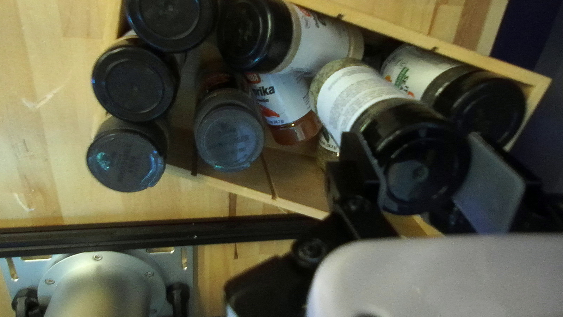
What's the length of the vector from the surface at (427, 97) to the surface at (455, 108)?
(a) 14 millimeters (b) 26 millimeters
b
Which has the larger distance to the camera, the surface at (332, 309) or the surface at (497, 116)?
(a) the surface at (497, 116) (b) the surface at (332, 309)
a
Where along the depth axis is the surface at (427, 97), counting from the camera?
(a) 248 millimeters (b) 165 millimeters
a
